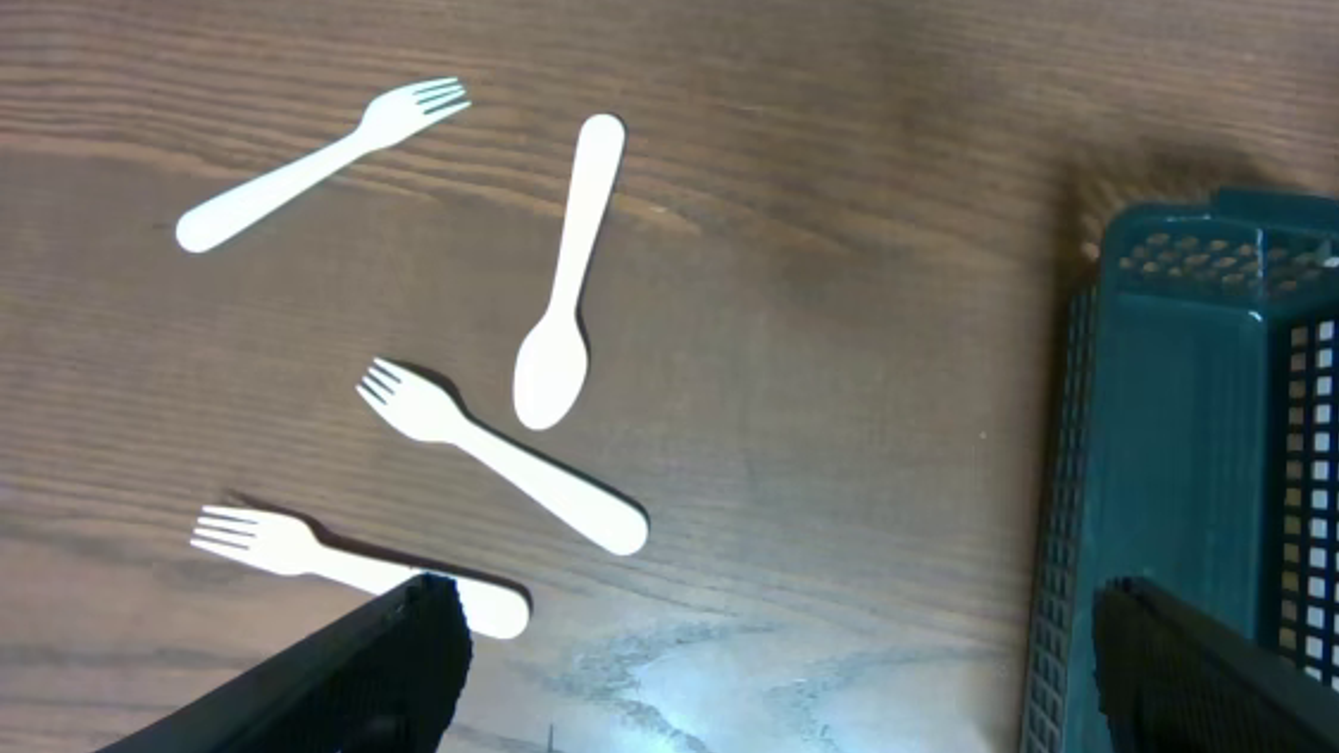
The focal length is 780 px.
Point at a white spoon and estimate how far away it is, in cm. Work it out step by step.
Pixel: (553, 353)
Opposite edges: (539, 430), (602, 115)
Size in the image = √((602 − 539)² + (430 − 115)²) = 321 px
True size ≈ 16.3 cm
Depth = focal length × true size / size in the image = 780 × 16.3 / 321 = 39.6 cm
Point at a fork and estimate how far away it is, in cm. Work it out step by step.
Pixel: (420, 103)
Opposite edges: (176, 238), (457, 82)
Size in the image = √((457 − 176)² + (238 − 82)²) = 321 px
True size ≈ 16.3 cm
Depth = focal length × true size / size in the image = 780 × 16.3 / 321 = 39.6 cm
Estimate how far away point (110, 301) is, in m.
0.387
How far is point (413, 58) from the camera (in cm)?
40.5
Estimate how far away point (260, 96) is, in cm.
40.2
